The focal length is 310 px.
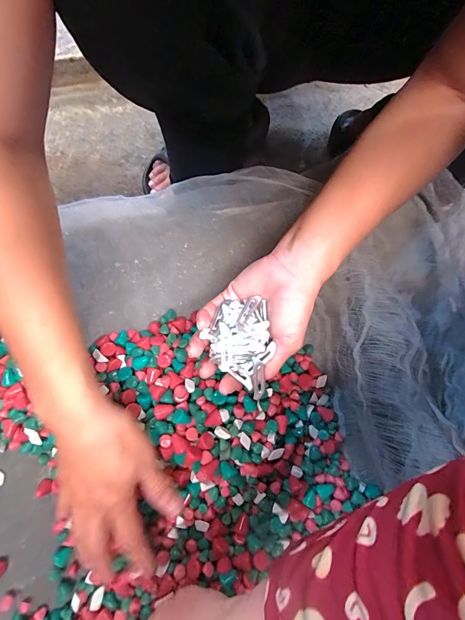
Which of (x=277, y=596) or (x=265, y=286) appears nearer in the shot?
(x=277, y=596)

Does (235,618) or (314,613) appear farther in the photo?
(235,618)

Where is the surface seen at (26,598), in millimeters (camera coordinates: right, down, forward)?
(-191, 267, 300)

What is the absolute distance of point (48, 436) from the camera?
0.30 meters

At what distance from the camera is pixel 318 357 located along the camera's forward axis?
35.3 centimetres

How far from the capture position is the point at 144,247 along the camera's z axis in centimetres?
34.5

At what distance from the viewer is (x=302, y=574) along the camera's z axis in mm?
168

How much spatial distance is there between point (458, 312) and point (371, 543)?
27.1 centimetres

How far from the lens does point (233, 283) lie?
288 millimetres

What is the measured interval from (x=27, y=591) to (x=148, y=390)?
0.21 metres

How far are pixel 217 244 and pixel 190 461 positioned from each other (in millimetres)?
223

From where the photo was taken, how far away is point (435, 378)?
1.094 ft

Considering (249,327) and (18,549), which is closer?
(249,327)

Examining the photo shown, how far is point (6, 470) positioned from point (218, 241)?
0.32 metres

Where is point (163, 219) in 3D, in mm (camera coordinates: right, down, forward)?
(-80, -105, 356)

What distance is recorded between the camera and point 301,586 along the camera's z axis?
163 millimetres

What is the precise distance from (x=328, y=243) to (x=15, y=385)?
32.2 cm

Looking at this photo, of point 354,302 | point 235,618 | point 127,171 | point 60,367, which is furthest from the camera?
point 127,171

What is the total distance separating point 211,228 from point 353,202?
0.522 ft

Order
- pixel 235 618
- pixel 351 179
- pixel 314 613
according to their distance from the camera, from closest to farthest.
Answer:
1. pixel 314 613
2. pixel 235 618
3. pixel 351 179

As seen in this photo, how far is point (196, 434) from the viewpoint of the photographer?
28.8cm

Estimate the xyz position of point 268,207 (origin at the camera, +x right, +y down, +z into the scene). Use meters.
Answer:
(0.042, -0.121, 0.362)

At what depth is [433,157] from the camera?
0.26m
